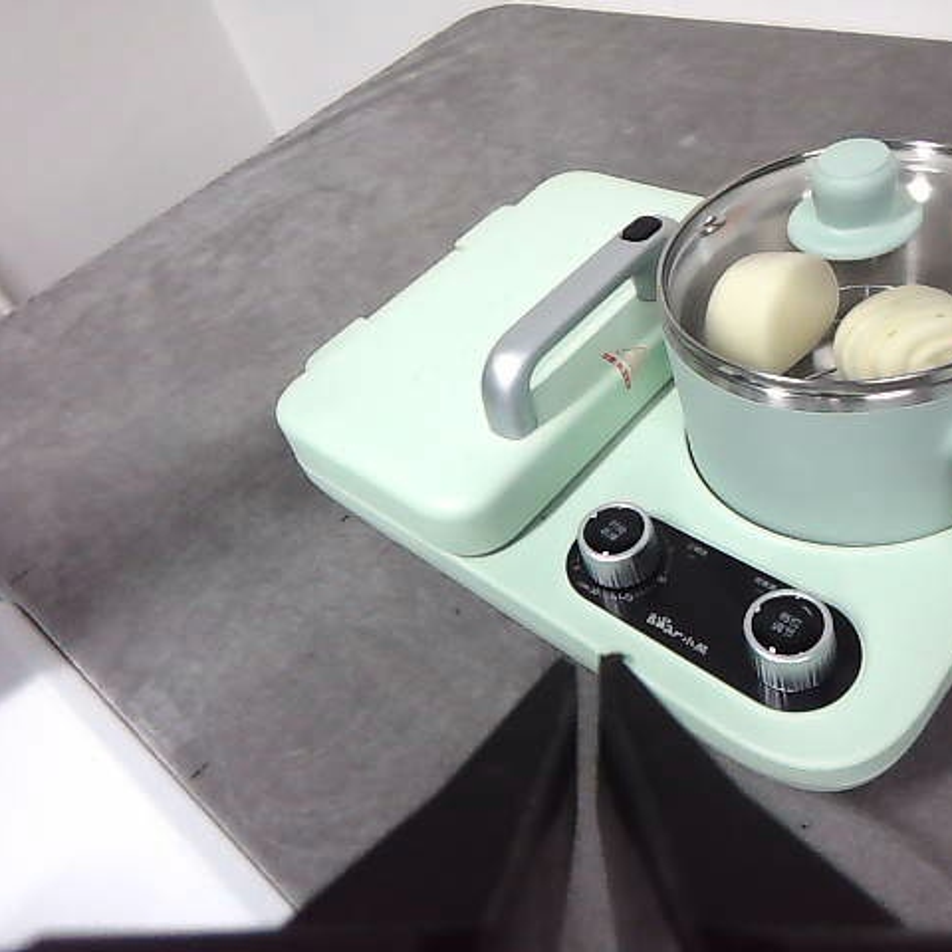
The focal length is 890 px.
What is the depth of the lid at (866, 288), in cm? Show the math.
True size ~ 10.2 cm
Endpoints: (866, 139), (866, 407)
Size in pixels = 407 - 139 = 268 px
Depth = focal length * true size / size in pixels = 890 * 10.2 / 268 = 33.9 cm
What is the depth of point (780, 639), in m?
0.331
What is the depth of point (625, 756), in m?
0.094
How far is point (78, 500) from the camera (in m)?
0.589
